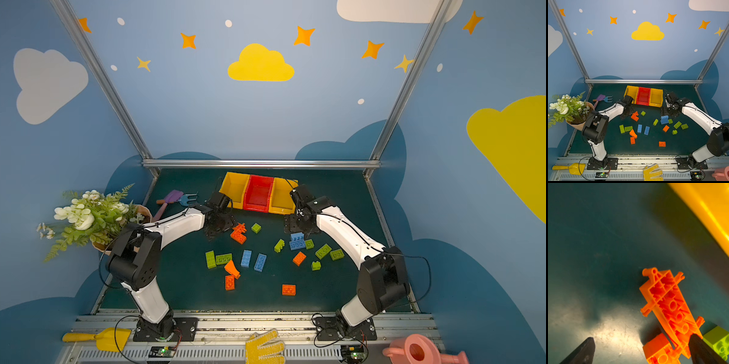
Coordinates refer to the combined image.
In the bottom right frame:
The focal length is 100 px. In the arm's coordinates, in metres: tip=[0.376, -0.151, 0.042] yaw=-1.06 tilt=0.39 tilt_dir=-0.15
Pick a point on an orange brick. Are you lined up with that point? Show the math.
Orange brick: pixel (658, 349)
Where the gripper would land: (632, 318)
Error right in the picture ≈ 0.026 m
Error up in the picture ≈ -0.029 m
Picture right, in the arm's axes = (cos(yaw), sin(yaw)) = (cos(-1.06), sin(-1.06)) = (0.489, -0.872)
Picture up, in the arm's axes = (-sin(yaw), cos(yaw)) = (0.872, 0.489)
Move = error right * picture right + error up * picture up = 0.026 * (0.489, -0.872) + (-0.029) * (0.872, 0.489) = (-0.013, -0.037) m
Target = tip + move = (0.376, -0.151) + (-0.013, -0.037) = (0.363, -0.188) m
Distance to move = sqrt((-0.013)^2 + (-0.037)^2) = 0.039 m
Lined up (within 0.02 m)? 0.039 >= 0.02, so no
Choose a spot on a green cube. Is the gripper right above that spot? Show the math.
Green cube: pixel (721, 341)
Where the gripper would land: (632, 318)
Error right in the picture ≈ 0.122 m
Error up in the picture ≈ -0.038 m
Picture right, in the arm's axes = (cos(yaw), sin(yaw)) = (cos(-1.06), sin(-1.06)) = (0.489, -0.872)
Picture up, in the arm's axes = (-sin(yaw), cos(yaw)) = (0.872, 0.489)
Move = error right * picture right + error up * picture up = 0.122 * (0.489, -0.872) + (-0.038) * (0.872, 0.489) = (0.027, -0.125) m
Target = tip + move = (0.376, -0.151) + (0.027, -0.125) = (0.403, -0.276) m
Distance to move = sqrt(0.027^2 + (-0.125)^2) = 0.128 m
Lined up (within 0.02 m)? 0.128 >= 0.02, so no
